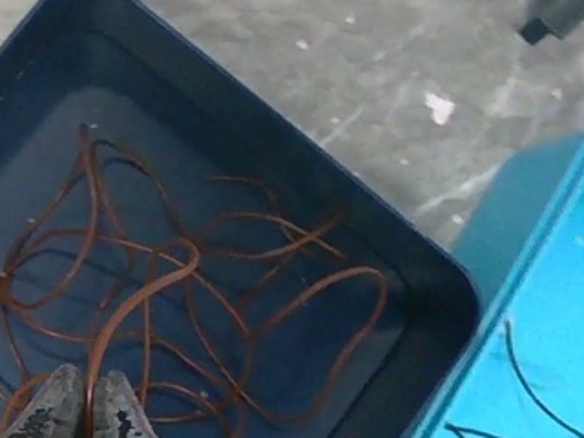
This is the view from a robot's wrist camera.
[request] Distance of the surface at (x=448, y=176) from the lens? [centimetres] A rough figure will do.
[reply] Looks like 35 centimetres.
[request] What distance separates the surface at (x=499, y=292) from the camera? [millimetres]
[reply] About 290 millimetres from the camera.
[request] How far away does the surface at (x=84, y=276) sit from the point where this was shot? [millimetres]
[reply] About 296 millimetres.
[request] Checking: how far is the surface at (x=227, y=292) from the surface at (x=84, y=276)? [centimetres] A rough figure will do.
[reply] Approximately 6 centimetres.
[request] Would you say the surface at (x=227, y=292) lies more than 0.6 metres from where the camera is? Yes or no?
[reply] No.
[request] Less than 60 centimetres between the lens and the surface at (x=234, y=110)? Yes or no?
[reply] Yes.
